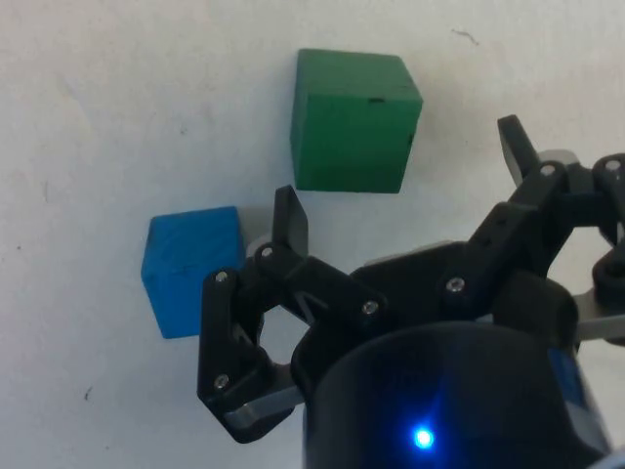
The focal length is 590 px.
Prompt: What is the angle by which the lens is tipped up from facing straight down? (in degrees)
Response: 39°

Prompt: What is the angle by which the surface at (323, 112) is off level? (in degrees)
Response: 2°

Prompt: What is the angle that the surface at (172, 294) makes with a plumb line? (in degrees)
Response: 89°

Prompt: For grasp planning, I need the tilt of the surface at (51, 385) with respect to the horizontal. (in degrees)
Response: 0°

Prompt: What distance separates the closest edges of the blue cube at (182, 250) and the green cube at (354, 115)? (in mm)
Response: 54 millimeters

